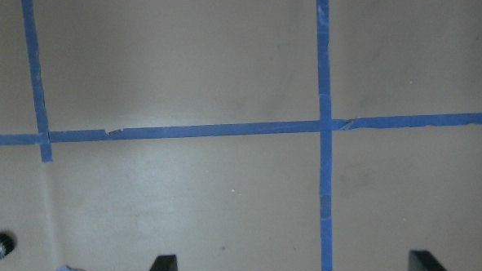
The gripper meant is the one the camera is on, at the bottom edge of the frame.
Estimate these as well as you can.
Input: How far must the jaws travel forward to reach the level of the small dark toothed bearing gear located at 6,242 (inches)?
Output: approximately 7.0 in
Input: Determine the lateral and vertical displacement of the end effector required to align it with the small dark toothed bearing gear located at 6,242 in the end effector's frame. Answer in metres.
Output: left by 0.248 m, then down by 0.071 m
